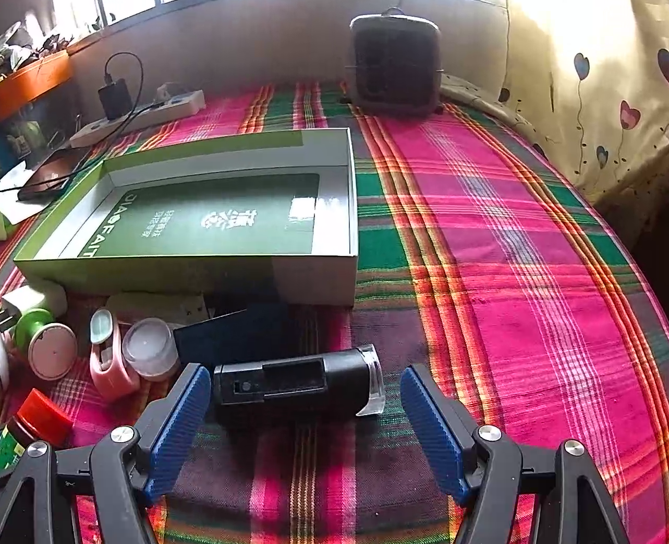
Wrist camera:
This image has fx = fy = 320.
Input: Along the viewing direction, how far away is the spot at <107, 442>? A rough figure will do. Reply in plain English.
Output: 59 millimeters.
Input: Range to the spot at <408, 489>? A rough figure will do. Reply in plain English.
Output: Somewhere near 101 millimeters.
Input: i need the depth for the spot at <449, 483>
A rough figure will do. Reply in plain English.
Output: Maybe 68 millimeters.
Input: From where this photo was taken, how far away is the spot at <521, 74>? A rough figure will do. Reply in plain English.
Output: Estimated at 421 millimeters.
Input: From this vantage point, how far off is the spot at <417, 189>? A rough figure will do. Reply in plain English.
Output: 243 millimeters or so.
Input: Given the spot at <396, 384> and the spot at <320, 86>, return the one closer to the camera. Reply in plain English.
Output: The spot at <396, 384> sits closer.
